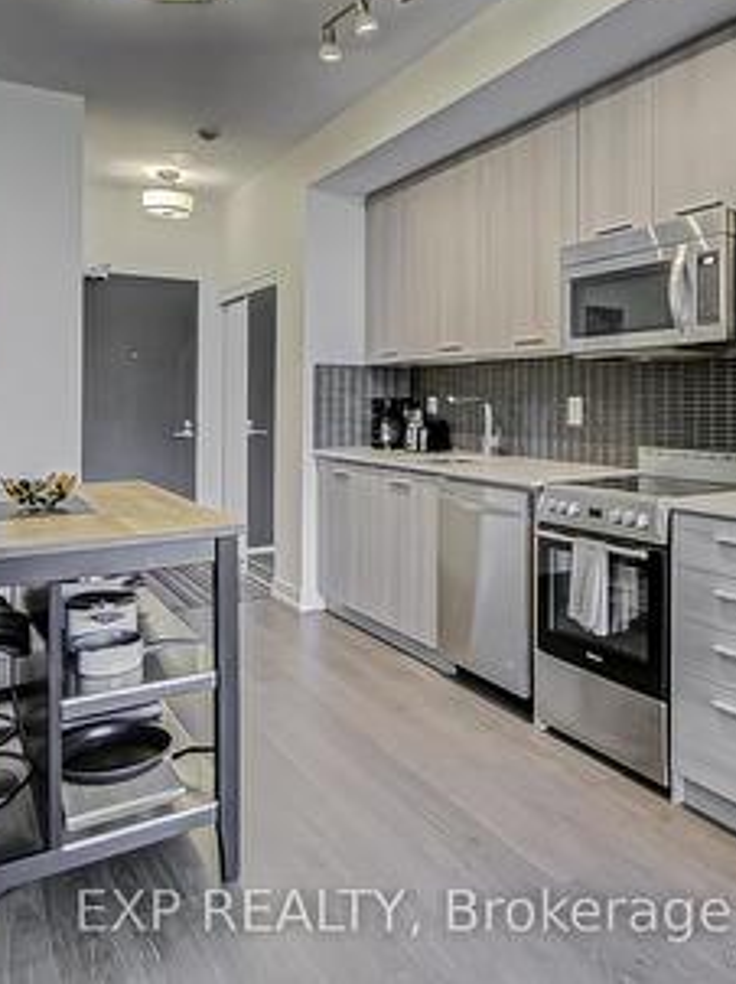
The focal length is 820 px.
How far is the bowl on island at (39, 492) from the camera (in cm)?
228.5
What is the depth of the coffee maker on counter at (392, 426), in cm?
486.3
